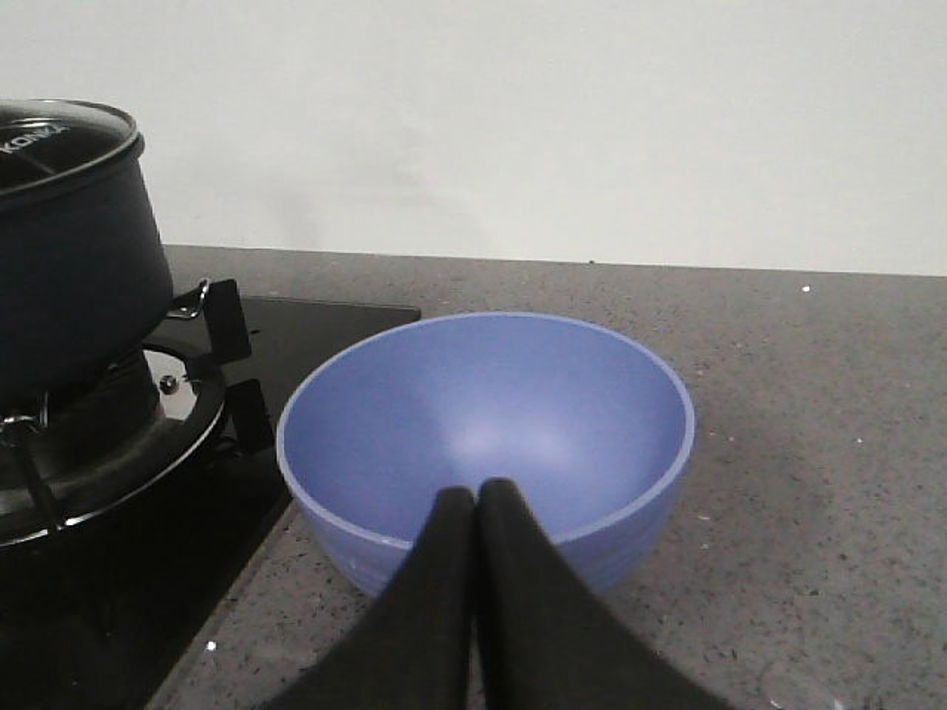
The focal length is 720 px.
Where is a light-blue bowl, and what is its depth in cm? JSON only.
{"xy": [489, 435], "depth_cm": 33.6}
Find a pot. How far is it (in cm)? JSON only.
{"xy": [68, 268], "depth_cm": 29.2}
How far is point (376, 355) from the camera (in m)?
0.316
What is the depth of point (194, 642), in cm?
26.7
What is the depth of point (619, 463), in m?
0.295
